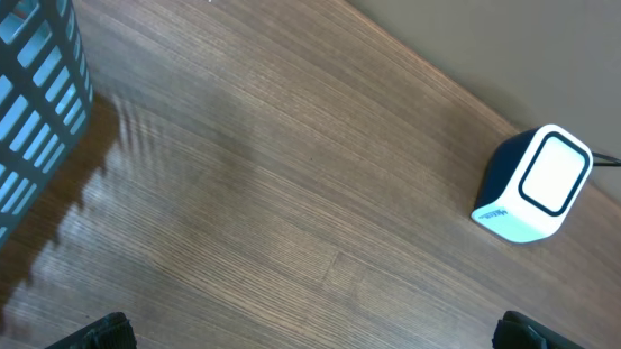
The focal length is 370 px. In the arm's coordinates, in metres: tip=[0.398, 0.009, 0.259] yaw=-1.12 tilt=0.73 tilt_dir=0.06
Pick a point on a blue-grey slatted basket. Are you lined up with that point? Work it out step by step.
Blue-grey slatted basket: pixel (25, 89)
Where the gripper would land if lowered vertically: (224, 293)
Error right in the picture ≈ -0.128 m
Error up in the picture ≈ 0.116 m
Picture right, in the arm's axes = (cos(yaw), sin(yaw)) = (cos(-1.12), sin(-1.12)) = (0.436, -0.900)
Picture up, in the arm's axes = (-sin(yaw), cos(yaw)) = (0.900, 0.436)
Move = error right * picture right + error up * picture up = -0.128 * (0.436, -0.900) + 0.116 * (0.900, 0.436) = (0.049, 0.166) m
Target = tip + move = (0.398, 0.009) + (0.049, 0.166) = (0.447, 0.175) m
Distance to move = sqrt(0.049^2 + 0.166^2) = 0.173 m
Lined up (within 0.02 m)? 0.173 >= 0.02, so no
